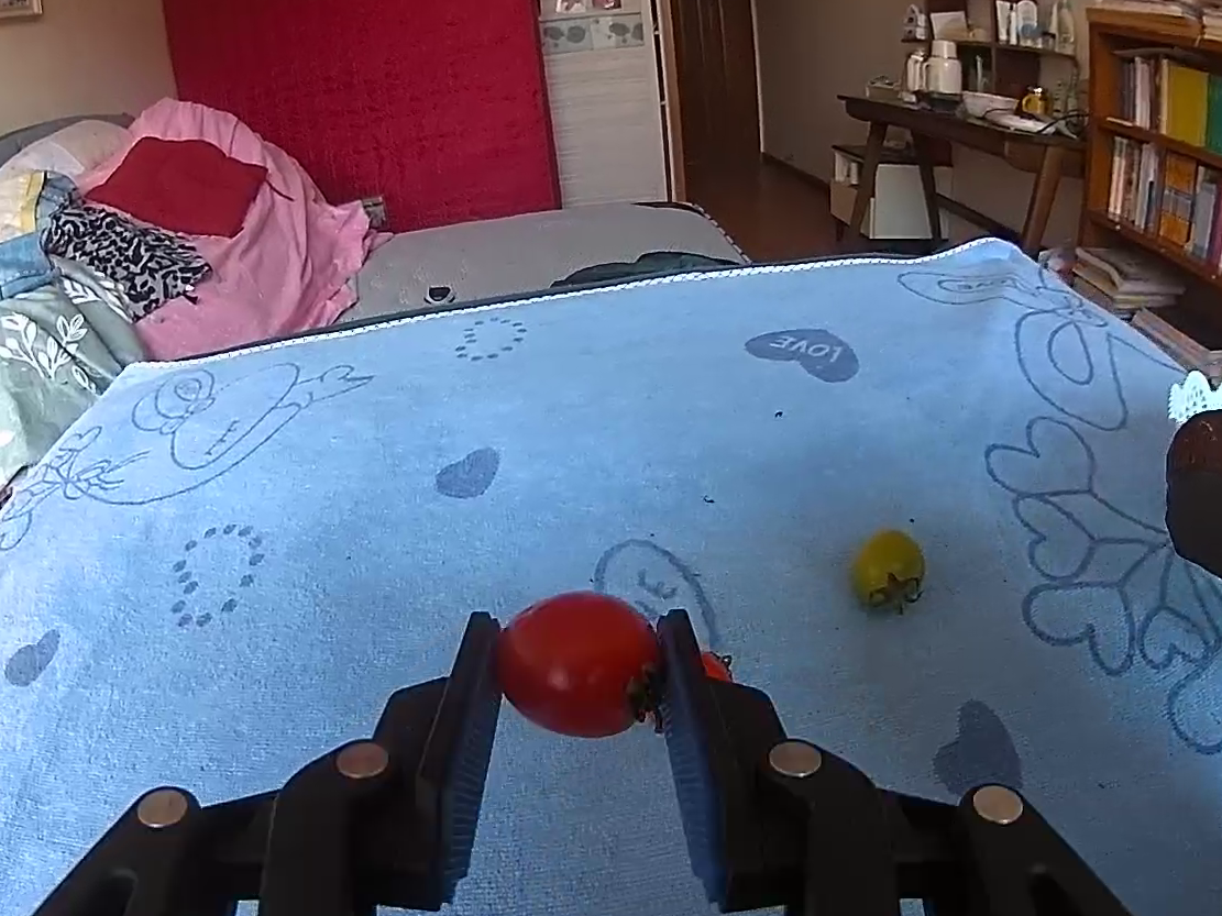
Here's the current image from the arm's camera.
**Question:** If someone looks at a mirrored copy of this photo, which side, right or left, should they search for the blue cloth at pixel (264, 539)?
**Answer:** Right.

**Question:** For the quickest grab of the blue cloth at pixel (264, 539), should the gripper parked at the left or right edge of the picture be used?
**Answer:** Left.

